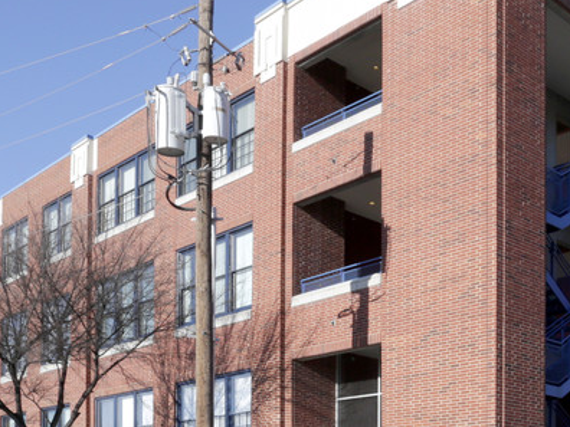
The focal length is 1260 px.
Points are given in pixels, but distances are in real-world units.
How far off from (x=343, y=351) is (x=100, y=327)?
739 centimetres

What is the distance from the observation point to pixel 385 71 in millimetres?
27564

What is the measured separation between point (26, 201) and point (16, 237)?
8.69m

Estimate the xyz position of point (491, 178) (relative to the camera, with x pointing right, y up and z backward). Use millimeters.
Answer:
(4012, 670, -24340)

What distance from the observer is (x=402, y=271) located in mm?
26406

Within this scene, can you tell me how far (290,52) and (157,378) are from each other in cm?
1031

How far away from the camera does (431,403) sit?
25081 mm

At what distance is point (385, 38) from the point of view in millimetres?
27774

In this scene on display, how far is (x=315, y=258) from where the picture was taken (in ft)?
101

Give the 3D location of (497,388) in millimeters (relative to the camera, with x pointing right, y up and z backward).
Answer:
(3983, -3297, -23589)

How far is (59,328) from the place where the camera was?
31.6m

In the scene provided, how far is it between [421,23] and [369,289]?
19.2 ft

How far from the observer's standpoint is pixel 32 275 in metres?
32.5

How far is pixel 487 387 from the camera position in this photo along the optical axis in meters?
23.7

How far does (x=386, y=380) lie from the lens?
1042 inches

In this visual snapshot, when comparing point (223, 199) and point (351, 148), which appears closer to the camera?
point (351, 148)

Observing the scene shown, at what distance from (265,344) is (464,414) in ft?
24.3

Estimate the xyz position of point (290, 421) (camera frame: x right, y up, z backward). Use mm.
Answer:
(133, -4794, -29347)

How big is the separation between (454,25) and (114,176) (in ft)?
57.5

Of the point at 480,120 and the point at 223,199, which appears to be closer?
the point at 480,120

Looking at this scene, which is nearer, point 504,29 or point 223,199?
point 504,29
